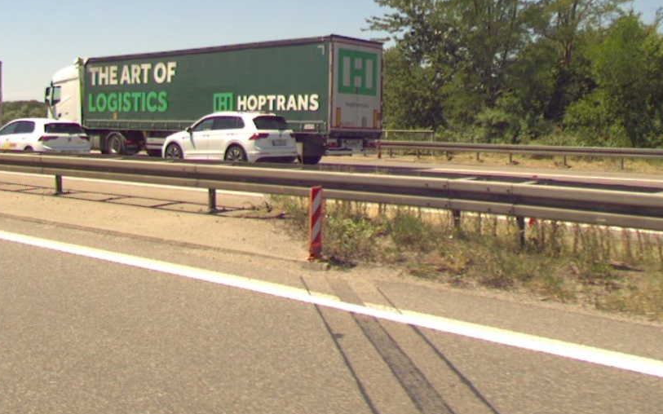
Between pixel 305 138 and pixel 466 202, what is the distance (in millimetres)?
12642

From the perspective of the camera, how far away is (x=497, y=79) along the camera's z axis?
114 feet

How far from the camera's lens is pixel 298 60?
25.2 metres

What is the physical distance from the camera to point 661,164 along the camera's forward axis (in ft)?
88.9

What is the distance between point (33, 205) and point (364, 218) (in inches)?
230

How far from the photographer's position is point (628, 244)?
8435 mm

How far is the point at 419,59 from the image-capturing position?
80.9 feet

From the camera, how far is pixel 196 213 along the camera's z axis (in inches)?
438

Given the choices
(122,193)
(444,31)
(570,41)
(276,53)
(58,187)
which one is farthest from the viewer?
(444,31)

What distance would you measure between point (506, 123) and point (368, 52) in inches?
430

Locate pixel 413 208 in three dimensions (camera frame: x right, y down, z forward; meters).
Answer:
(0.87, 0.01, 8.58)

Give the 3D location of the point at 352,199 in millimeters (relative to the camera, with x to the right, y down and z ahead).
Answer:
(236, -93, 9038)

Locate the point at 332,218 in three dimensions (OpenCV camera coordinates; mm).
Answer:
(14, 114, 9867)

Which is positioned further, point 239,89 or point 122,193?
point 239,89

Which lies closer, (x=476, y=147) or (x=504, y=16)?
(x=476, y=147)

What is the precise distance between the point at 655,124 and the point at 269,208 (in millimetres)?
21259

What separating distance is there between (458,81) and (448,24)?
3763 mm

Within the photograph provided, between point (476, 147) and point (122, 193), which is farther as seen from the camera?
point (476, 147)

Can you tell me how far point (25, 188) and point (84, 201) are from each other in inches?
125

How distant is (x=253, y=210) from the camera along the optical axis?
11.3 m

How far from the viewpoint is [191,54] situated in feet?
93.1

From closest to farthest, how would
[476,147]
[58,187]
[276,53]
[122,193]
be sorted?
[122,193], [58,187], [276,53], [476,147]

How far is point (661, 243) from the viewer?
8668mm
